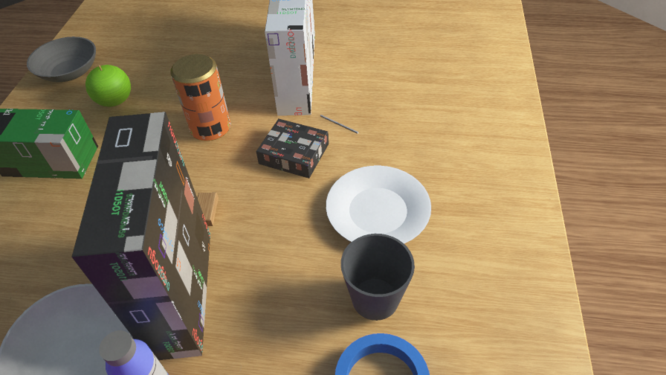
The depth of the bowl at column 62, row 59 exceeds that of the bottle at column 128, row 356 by 18.9 inches.
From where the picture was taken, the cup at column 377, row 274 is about 25.5 inches away.
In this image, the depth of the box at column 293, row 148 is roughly 30.3 inches.
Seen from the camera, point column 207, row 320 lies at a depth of 24.8 inches.
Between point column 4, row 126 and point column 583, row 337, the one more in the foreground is point column 583, row 337.
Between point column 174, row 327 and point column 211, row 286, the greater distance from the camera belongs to point column 211, row 286.
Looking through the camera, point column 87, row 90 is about 33.6 inches away.
